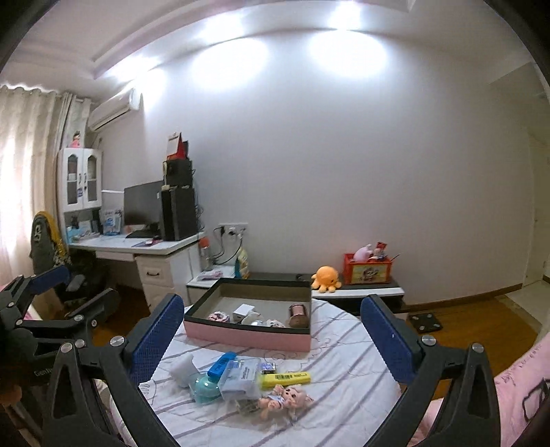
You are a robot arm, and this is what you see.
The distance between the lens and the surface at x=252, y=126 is 1.46 meters.
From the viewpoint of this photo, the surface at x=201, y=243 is 1.55 meters away.
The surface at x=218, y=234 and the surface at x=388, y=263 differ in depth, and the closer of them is the surface at x=388, y=263.
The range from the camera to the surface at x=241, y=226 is 1.61 meters.
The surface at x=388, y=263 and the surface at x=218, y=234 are 1.28 meters apart.
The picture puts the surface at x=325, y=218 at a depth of 1.50 meters.
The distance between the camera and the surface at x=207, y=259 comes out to 1.59 meters.
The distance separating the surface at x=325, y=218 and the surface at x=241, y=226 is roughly 0.63 meters.
